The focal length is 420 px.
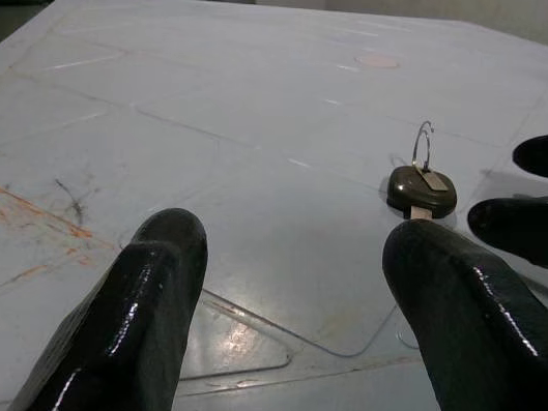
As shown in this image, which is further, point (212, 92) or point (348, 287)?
point (212, 92)

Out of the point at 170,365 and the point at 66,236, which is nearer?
the point at 170,365

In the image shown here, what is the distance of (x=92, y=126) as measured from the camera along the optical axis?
260 millimetres

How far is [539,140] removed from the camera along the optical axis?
232mm

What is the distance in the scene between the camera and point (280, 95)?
1.129ft

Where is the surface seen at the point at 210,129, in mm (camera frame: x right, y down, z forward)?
(-40, -49, 272)

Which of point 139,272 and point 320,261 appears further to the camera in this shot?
point 320,261

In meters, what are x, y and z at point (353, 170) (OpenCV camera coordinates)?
(0.046, -0.020, 0.243)

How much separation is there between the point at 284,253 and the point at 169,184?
73mm

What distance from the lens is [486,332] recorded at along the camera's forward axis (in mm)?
65

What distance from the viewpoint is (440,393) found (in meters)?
0.080

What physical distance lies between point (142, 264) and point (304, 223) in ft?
0.421

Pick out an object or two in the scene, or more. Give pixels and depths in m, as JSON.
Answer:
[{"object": "key", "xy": [420, 192], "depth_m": 0.211}]

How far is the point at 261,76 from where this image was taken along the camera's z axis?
0.387 m

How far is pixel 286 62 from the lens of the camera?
436 millimetres

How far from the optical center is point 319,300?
6.15 inches

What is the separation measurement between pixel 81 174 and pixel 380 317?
15.8 centimetres
